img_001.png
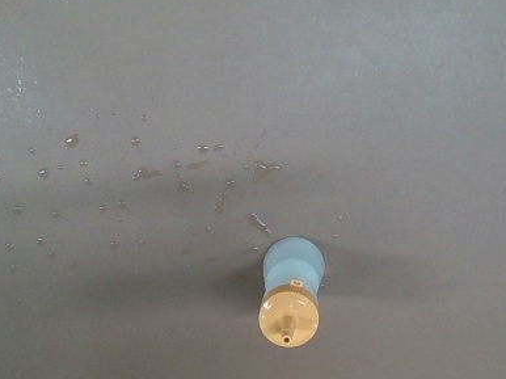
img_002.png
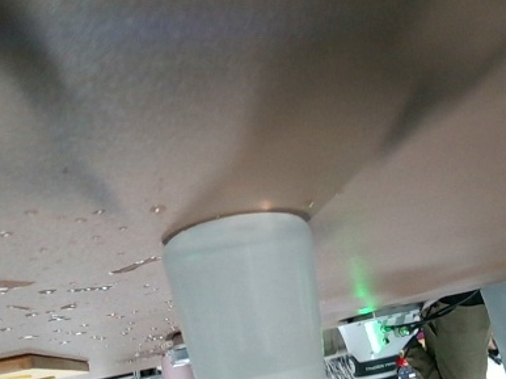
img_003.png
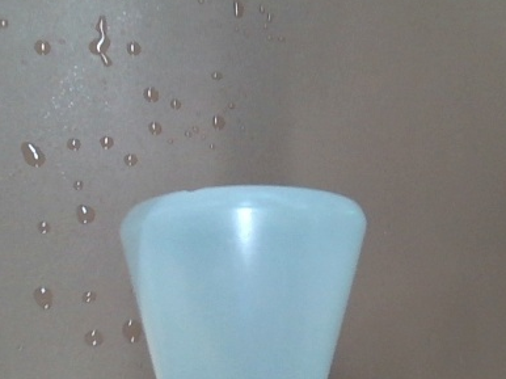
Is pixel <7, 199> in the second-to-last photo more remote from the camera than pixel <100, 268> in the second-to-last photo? no
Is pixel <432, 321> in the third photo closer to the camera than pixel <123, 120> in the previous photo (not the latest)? no
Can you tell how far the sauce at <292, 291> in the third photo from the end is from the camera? 43.6 centimetres
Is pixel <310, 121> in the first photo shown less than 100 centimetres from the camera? yes
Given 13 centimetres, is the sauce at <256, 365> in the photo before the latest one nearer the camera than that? no
